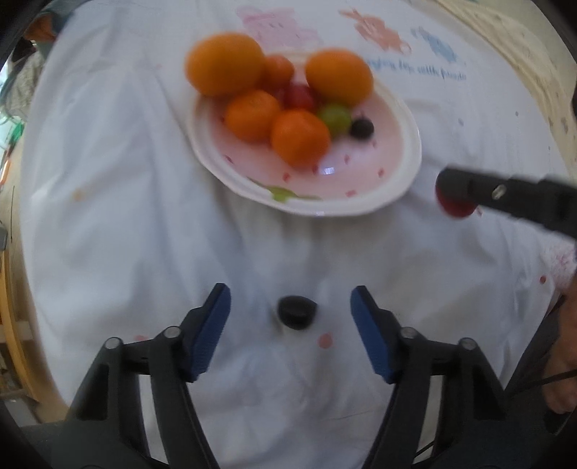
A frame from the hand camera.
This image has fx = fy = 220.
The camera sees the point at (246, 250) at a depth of 14.7 cm.
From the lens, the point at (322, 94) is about 16.4 cm away.
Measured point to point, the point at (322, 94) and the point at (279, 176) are 8.4 cm apart.
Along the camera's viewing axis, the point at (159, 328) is 11.7 cm out.
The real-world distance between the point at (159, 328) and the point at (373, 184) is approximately 18.4 cm.
